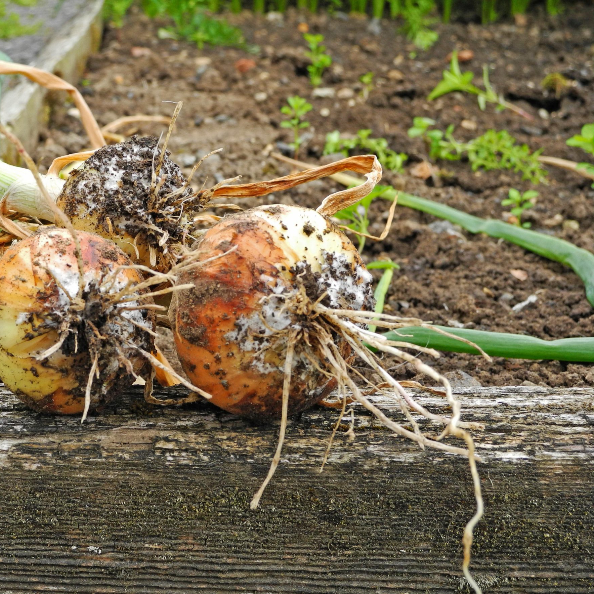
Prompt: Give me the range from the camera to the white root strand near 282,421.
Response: The camera is 43.6 cm from the white root strand near 282,421.

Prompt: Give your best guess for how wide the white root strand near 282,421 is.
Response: It measures about 0.2 cm.

